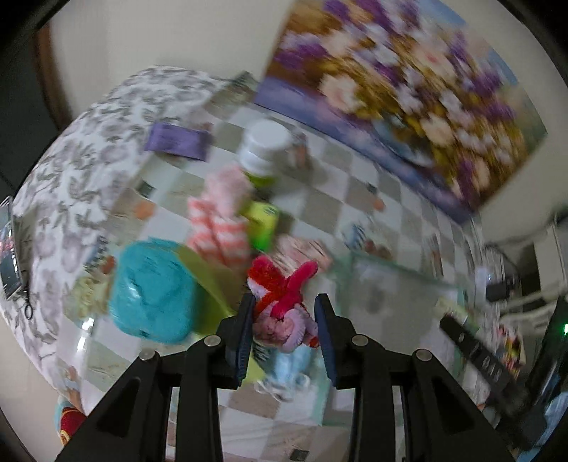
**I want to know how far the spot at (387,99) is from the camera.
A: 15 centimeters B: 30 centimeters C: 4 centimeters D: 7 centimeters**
B

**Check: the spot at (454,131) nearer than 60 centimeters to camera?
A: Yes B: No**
A

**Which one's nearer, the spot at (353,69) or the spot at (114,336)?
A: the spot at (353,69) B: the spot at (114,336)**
B

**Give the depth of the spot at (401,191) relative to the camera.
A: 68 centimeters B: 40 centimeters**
B

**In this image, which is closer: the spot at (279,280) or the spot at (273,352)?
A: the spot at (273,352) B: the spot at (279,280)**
B

